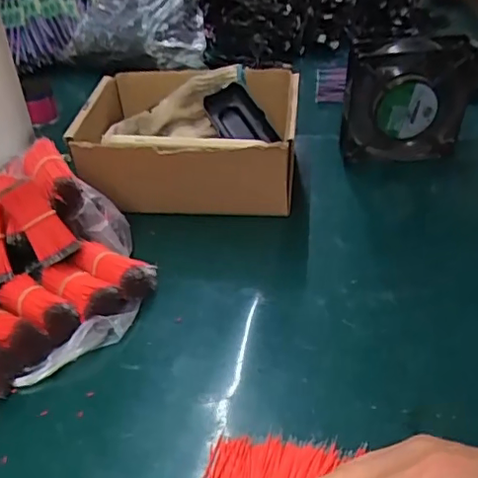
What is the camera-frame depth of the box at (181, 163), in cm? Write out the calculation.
Edges: (63, 138), (295, 138)
Real size parallel to the image plane ≈ 25.2 cm
Size in pixels = 295 - 63 = 232 px
Focal length ≈ 560 px
Distance from the camera = focal length * real size / size in pixels = 560 * 25.2 / 232 = 60.8 cm
